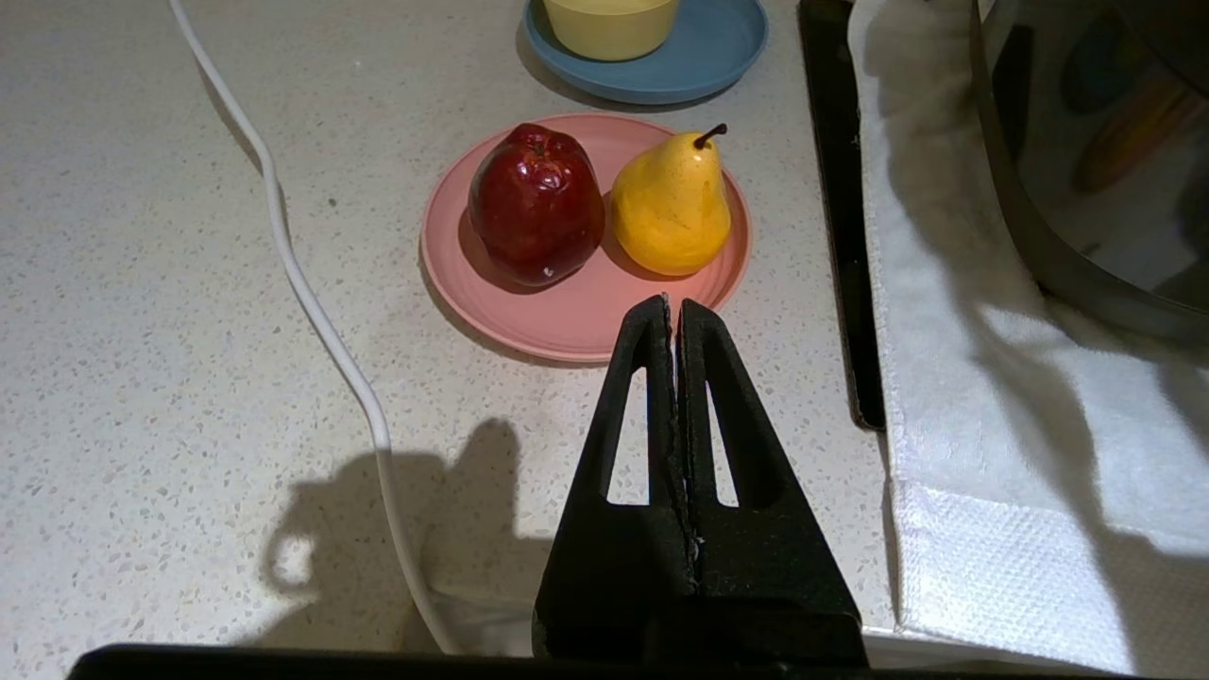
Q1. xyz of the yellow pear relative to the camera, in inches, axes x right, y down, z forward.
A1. (1.3, -3.4, 12.9)

